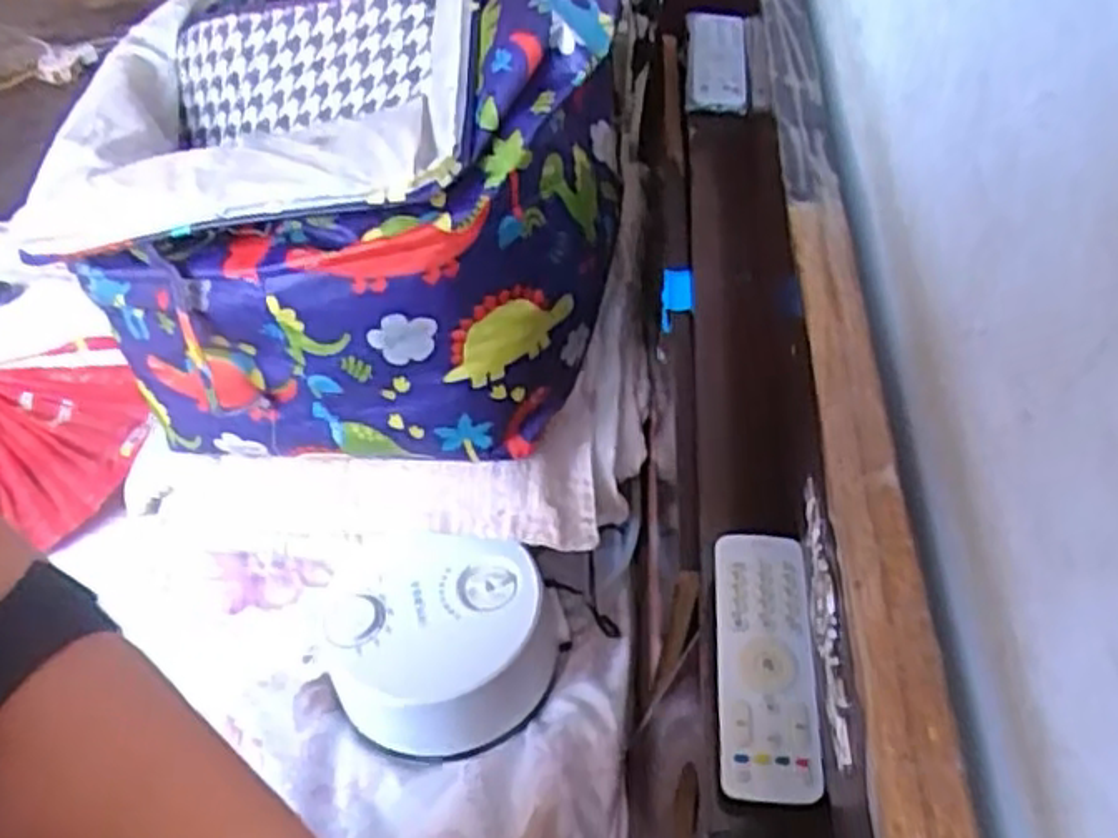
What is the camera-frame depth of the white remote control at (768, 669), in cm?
56.9
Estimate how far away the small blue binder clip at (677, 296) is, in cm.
85.4
